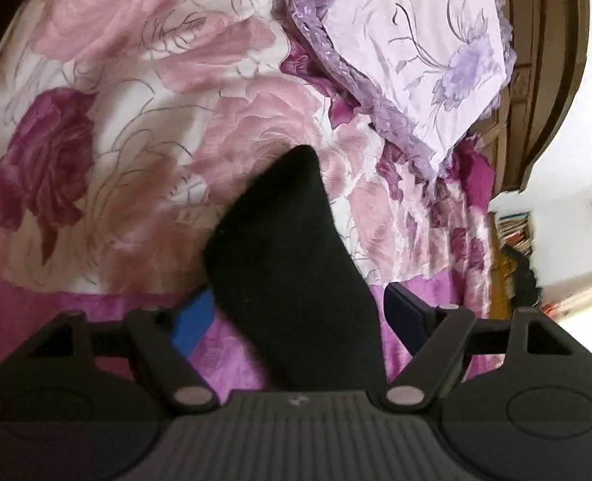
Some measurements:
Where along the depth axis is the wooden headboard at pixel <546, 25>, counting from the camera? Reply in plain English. The wooden headboard at pixel <546, 25> appears at a camera distance of 69.7 centimeters.
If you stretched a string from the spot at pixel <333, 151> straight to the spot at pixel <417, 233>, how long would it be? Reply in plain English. Measured in 3D, the distance from the spot at pixel <333, 151> to the spot at pixel <417, 233> is 42.8 centimeters.
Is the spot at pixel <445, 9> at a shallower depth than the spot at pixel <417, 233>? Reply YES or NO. YES
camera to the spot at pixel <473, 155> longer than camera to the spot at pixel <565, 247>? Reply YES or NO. NO
